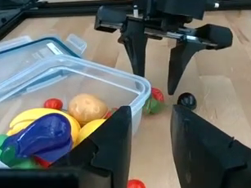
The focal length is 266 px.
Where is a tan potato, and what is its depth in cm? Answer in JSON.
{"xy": [86, 107], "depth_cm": 32.1}
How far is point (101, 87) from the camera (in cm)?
39.8
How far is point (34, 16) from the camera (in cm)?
72.6
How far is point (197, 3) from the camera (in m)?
0.293
